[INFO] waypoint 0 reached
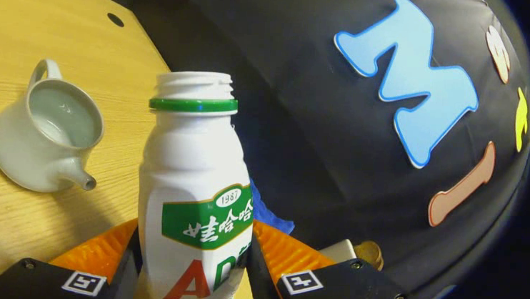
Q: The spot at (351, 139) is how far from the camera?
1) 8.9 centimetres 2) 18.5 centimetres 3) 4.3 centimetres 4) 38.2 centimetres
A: 4
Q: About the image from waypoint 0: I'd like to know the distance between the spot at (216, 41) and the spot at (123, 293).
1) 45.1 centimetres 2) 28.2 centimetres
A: 1
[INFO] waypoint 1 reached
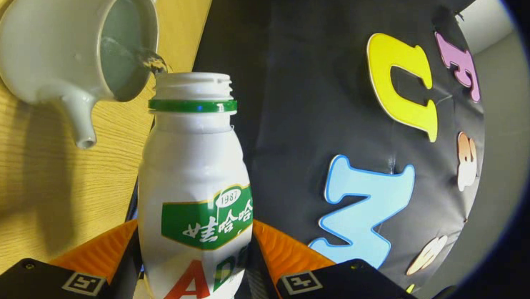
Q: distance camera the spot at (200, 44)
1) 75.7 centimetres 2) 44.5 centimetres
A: 2
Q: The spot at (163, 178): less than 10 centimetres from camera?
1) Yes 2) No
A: 1
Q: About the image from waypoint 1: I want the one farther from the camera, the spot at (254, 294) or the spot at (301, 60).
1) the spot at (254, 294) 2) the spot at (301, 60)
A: 2
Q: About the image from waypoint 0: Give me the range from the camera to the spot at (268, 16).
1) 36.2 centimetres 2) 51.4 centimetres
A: 1
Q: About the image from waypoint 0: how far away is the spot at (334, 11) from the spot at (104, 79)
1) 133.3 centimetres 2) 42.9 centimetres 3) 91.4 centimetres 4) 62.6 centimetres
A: 2
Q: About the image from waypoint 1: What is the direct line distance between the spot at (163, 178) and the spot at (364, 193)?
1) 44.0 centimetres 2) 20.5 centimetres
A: 1
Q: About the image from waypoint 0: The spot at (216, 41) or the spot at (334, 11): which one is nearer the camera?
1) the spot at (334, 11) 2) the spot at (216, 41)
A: 1
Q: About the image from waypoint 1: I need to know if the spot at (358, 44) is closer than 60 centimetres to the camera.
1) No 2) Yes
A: 2
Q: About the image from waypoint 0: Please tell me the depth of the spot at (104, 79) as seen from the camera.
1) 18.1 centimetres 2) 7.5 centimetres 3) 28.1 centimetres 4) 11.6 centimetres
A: 3
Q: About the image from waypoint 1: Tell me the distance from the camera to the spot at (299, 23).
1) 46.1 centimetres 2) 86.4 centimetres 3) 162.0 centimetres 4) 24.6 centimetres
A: 1
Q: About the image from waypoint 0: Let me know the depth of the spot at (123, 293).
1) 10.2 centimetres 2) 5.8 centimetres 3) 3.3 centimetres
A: 2
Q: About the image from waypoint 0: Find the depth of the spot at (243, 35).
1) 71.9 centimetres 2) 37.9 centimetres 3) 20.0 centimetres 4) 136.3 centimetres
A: 2
